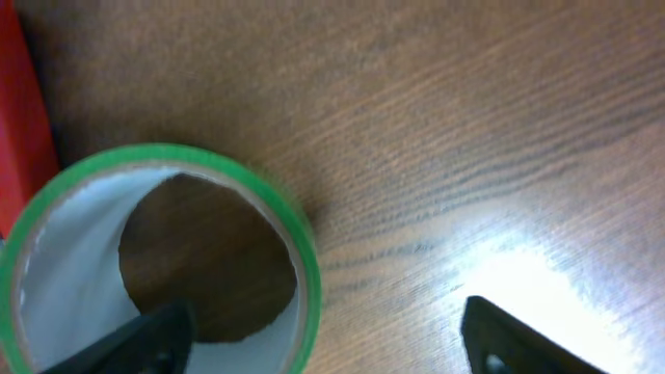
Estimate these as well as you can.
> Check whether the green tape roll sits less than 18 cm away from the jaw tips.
yes
